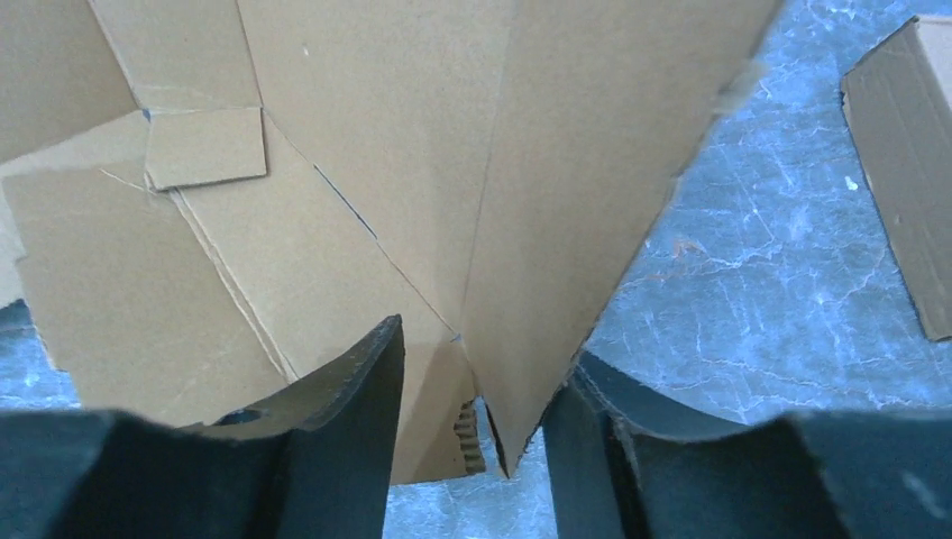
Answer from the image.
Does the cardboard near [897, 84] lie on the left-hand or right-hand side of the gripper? right
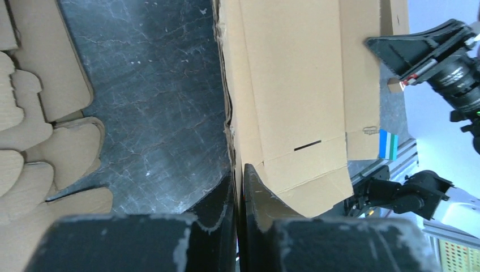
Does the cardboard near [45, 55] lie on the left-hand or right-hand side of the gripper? left
